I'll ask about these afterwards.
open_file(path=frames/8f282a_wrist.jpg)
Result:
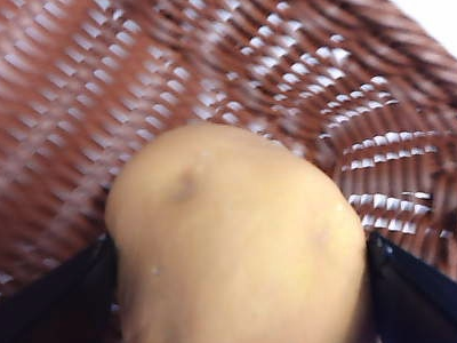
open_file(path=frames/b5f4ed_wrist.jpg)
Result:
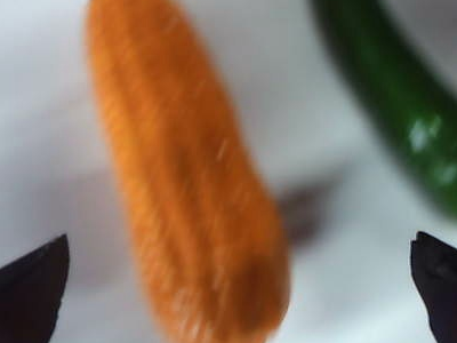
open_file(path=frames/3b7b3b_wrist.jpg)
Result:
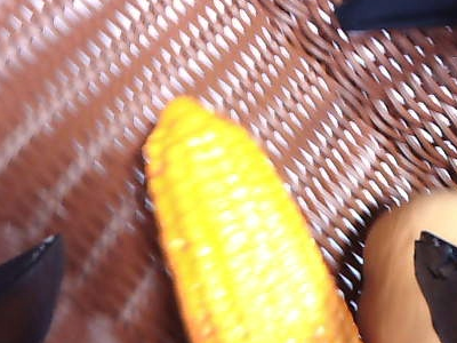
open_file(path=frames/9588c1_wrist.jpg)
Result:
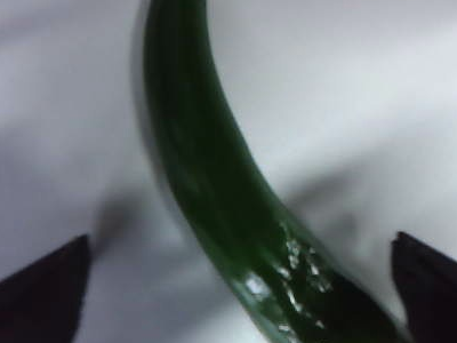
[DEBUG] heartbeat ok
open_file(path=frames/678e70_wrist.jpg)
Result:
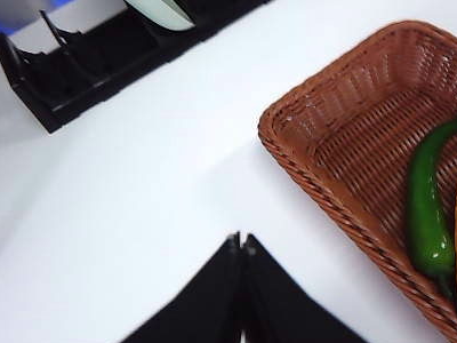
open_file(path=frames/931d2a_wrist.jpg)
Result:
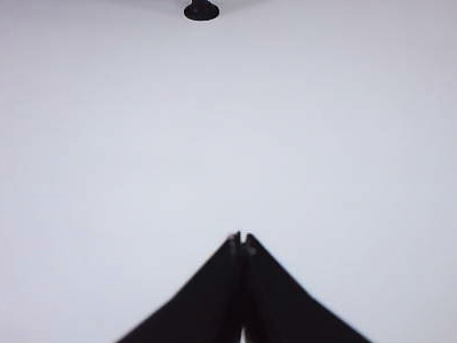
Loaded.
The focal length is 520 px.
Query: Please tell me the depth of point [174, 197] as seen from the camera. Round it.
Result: Around 11 inches.
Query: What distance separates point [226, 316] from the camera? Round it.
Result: I'd say 4 inches.
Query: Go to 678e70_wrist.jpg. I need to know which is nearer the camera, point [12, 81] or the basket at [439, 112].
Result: The basket at [439, 112] is nearer the lens.
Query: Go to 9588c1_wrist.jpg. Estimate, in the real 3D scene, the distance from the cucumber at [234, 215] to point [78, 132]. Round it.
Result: Roughly 2 inches.
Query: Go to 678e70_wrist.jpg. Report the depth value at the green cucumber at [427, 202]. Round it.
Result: It's 16 inches away.
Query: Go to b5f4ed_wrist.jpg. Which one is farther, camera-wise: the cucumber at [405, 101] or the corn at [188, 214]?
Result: The cucumber is the more distant one.
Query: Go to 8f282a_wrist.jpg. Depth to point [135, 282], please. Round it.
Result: Maybe 5 inches.
